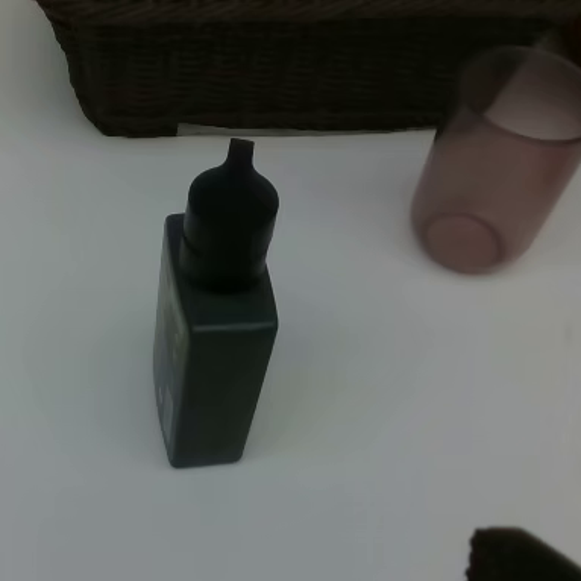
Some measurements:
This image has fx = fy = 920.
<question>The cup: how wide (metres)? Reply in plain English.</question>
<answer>The span of the cup from edge to edge is 0.065m.</answer>
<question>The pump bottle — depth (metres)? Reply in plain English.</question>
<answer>Along the camera's viewing axis, the pump bottle is 0.330m out.</answer>
